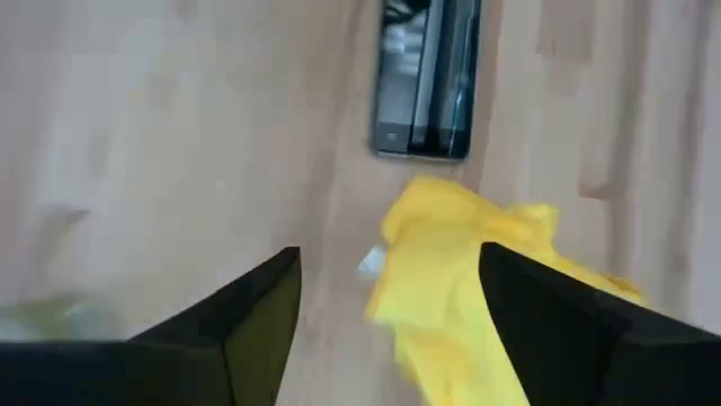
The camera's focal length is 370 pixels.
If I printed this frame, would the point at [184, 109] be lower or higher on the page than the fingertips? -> Higher.
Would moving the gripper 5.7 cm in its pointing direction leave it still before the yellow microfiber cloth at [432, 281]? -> Yes.
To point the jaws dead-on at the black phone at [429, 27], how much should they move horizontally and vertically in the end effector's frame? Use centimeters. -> Right 4.0 cm, up 8.3 cm.
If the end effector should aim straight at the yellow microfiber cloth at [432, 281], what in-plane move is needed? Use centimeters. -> Right 3.2 cm, down 6.5 cm.
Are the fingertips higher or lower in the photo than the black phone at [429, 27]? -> Lower.
